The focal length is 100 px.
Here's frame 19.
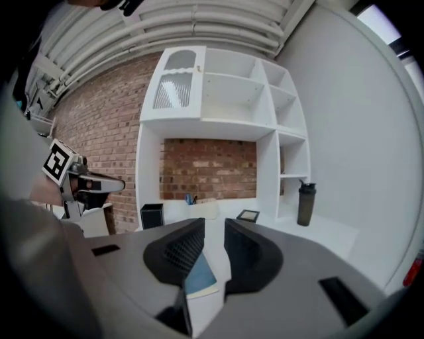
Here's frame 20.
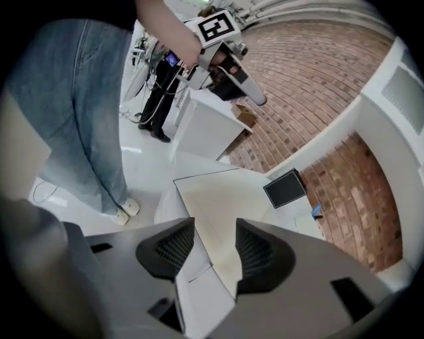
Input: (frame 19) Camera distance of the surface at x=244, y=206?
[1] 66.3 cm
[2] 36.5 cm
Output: [1] 66.3 cm
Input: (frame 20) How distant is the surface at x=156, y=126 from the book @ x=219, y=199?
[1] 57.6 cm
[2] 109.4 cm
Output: [2] 109.4 cm
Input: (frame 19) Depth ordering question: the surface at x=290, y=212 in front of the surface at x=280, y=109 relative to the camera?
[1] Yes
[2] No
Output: [1] Yes
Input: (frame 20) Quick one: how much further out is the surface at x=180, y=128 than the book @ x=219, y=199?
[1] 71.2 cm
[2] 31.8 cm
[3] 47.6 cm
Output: [1] 71.2 cm
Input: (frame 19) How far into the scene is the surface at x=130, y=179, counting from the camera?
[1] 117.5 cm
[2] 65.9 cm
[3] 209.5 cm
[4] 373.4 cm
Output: [2] 65.9 cm
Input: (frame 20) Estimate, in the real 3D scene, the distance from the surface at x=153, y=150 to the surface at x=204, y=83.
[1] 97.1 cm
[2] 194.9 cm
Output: [1] 97.1 cm
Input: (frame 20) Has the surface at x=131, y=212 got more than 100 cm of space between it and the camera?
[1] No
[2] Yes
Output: [1] No
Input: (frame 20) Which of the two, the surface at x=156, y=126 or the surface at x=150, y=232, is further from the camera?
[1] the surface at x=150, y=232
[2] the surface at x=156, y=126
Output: [2] the surface at x=156, y=126
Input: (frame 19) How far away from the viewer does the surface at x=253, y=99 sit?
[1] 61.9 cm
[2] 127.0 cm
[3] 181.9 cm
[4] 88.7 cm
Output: [1] 61.9 cm
